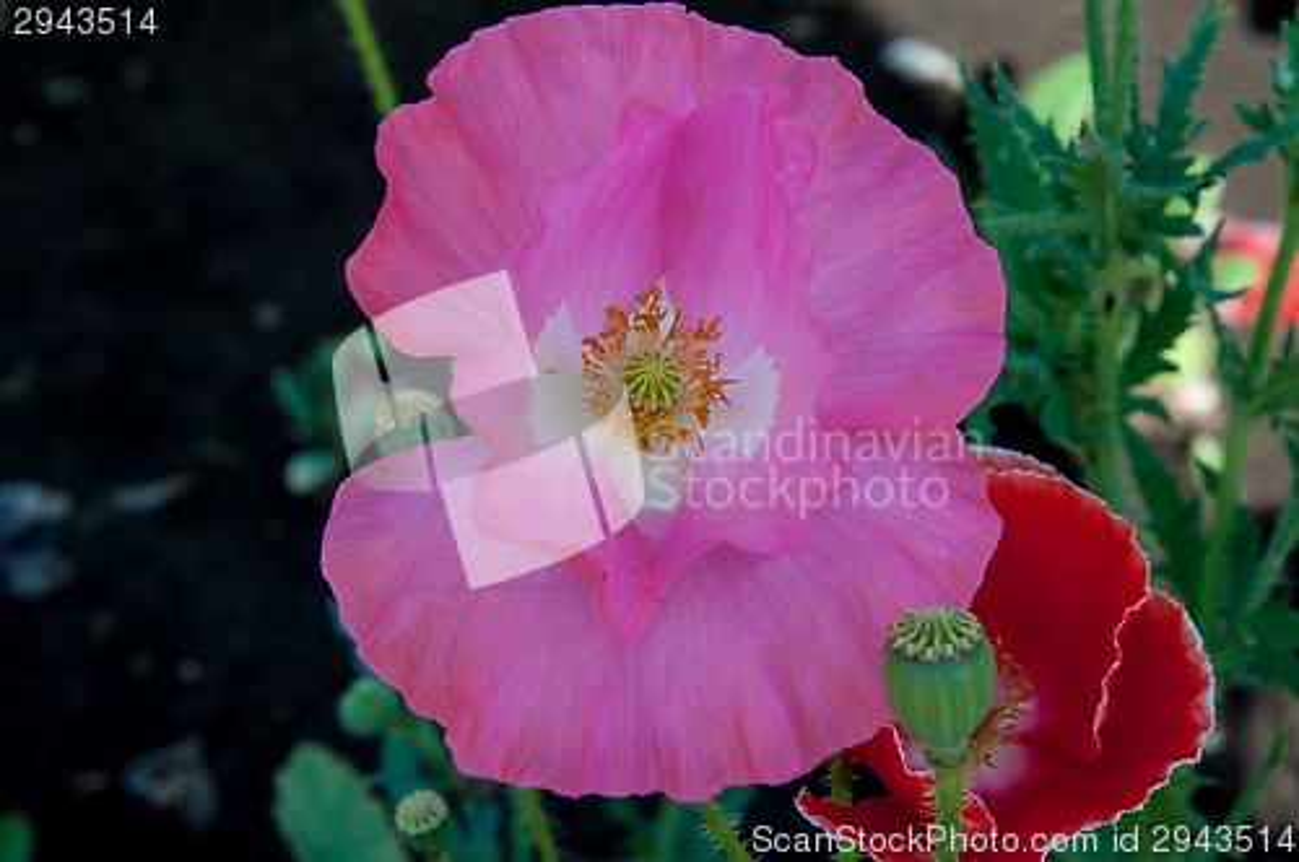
true width of the green seed pod located at <939, 678>: 1.2 centimetres
the flower center located at <655, 372> measured width: 1.9 centimetres
the pink petal located at <679, 665> estimated length: 6.9 centimetres
the red petal located at <1058, 598> camera distance: 34.0 centimetres
